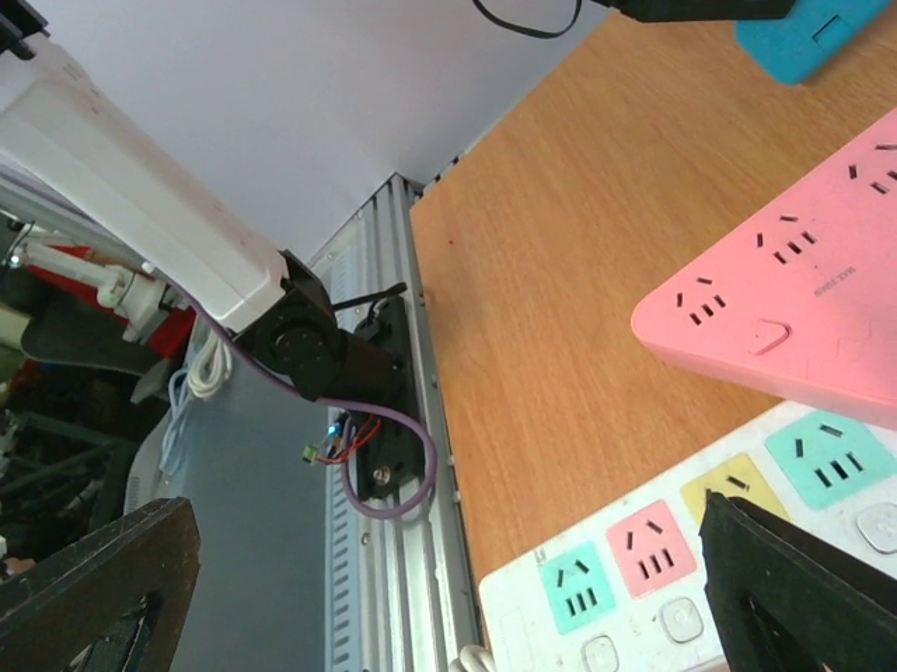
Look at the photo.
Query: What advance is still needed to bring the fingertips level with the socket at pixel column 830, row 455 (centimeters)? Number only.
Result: 10.1
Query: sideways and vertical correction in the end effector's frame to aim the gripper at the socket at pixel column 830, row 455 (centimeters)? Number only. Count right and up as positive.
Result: (14.9, -6.5)
